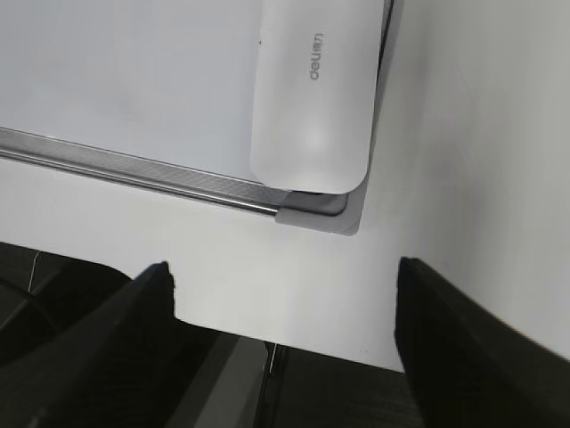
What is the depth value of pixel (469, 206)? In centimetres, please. Approx. 26.3 cm.
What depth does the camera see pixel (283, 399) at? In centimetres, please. Approx. 30.2 cm.
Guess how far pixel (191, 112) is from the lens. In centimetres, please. Approx. 26.7 cm.
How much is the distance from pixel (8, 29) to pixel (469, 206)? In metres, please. Approx. 0.307 m.
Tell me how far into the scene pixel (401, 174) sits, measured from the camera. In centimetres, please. Approx. 26.7 cm.
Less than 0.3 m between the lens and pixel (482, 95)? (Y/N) Y.
